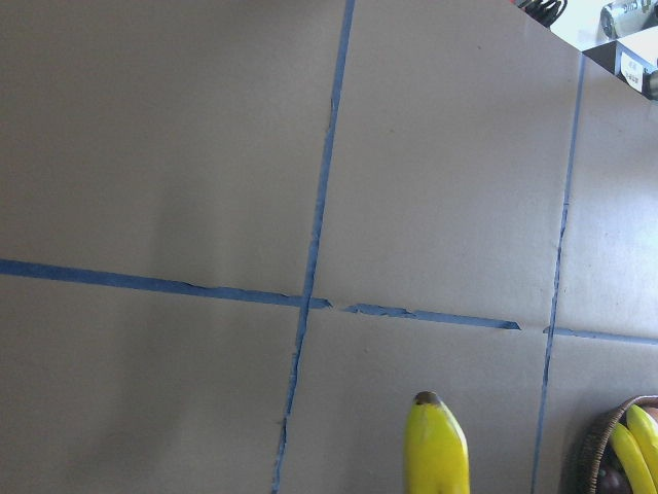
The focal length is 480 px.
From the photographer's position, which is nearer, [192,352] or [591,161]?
[192,352]

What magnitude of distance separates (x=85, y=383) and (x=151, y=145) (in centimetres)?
18.1

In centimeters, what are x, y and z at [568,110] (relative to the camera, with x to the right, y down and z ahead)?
(33.5, -19.6, 67.1)

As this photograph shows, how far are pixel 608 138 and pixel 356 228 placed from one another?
500 millimetres

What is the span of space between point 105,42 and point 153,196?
11.5 centimetres

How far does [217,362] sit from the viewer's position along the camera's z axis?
1.299ft

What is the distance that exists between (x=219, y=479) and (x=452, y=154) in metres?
0.407

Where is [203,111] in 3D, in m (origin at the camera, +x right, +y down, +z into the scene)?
(-0.102, -0.112, 0.386)

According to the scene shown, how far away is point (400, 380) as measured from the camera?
1.665ft

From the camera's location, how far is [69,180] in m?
0.336

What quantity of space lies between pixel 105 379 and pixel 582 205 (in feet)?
2.142

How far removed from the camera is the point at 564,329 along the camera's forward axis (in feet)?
2.211

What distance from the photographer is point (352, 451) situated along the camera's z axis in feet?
1.555

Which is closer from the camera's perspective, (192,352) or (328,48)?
(192,352)

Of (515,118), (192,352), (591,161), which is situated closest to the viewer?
(192,352)

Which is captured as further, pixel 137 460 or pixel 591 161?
pixel 591 161

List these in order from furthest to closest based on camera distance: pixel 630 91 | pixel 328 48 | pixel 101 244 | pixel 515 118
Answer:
1. pixel 630 91
2. pixel 515 118
3. pixel 328 48
4. pixel 101 244

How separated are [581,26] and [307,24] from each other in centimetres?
65.0

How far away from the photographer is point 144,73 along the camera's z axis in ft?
1.186

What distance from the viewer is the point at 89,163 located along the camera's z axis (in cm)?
34.2

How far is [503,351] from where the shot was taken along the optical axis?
1.970ft

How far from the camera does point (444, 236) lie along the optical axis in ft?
1.773

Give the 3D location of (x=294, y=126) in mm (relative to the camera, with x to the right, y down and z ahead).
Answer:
(-32, -112, 433)
